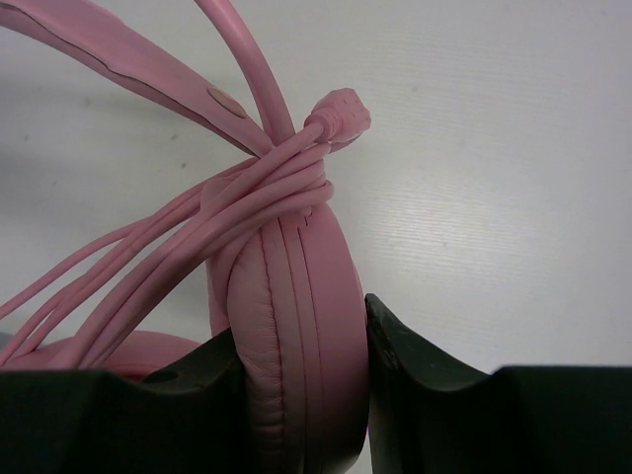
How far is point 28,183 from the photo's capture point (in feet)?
1.21

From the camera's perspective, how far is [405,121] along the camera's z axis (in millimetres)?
344

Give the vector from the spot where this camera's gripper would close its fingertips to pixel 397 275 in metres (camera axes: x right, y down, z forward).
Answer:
(0.073, 0.009, 0.210)

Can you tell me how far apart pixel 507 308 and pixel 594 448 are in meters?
0.36

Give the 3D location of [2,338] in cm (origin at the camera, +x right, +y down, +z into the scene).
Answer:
(-31.4, 9.7, 37.8)

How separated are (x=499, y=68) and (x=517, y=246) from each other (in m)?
0.16

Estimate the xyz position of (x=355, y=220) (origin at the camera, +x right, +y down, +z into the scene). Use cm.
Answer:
(3.2, -1.7, 35.6)

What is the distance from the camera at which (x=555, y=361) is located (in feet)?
1.18

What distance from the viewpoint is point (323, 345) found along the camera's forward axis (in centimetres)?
9.6

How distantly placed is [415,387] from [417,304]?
0.31m

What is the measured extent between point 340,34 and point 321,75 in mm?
39

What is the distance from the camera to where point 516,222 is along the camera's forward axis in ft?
1.14

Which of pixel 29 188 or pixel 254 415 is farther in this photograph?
pixel 29 188

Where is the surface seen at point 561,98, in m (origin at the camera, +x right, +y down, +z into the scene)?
(0.209, -0.123, 0.334)

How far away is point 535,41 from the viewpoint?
13.04 inches

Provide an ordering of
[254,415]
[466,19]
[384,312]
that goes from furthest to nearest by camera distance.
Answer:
[466,19] → [384,312] → [254,415]

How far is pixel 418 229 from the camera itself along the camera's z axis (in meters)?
0.35

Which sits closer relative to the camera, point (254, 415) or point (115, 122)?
point (254, 415)

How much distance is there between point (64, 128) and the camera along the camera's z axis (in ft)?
1.19

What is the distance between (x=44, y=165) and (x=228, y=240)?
36.7 centimetres

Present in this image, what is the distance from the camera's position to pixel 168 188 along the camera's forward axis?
0.36m

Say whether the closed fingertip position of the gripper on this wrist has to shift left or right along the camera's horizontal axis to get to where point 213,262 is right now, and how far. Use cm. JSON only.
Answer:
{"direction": "left", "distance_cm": 2.6}

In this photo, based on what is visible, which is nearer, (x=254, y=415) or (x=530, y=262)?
(x=254, y=415)

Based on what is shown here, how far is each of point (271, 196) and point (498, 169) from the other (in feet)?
0.99

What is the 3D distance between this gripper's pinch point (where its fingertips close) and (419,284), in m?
0.23

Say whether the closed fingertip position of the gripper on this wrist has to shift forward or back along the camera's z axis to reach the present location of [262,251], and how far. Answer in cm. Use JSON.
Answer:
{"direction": "back", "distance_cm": 5.0}

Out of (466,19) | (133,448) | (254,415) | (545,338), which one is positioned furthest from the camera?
(545,338)
